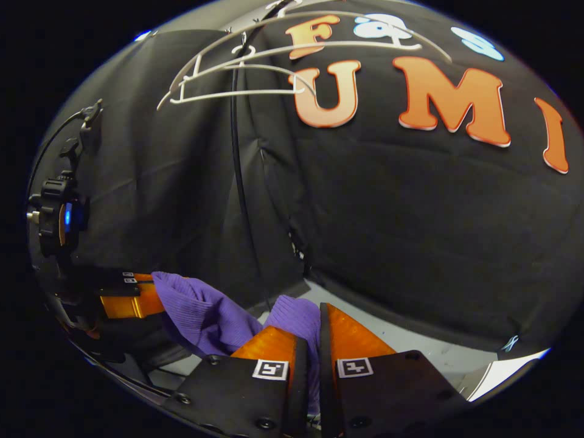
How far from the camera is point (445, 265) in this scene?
0.61 meters

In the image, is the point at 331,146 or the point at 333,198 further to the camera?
the point at 333,198

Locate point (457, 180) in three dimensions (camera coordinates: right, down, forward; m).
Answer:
(0.551, -0.153, 0.475)

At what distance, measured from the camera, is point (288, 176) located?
3.412 feet

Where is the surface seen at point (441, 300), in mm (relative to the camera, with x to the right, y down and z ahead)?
(717, 453, 666)

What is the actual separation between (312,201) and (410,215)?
0.50m

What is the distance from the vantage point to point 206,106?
716 millimetres

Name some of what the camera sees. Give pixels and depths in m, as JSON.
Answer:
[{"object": "grey floor", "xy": [405, 340], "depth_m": 0.711}]

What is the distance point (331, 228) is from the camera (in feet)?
3.27

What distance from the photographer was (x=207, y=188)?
2.888ft

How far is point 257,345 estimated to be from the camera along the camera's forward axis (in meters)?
0.08

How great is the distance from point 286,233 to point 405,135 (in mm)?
898

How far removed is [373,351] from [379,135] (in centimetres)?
72.8

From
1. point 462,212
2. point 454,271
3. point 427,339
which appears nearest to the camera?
point 462,212

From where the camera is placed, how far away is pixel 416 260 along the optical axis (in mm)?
714

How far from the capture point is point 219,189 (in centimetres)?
92.1

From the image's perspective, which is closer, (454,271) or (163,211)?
(454,271)

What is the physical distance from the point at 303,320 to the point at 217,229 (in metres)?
0.95
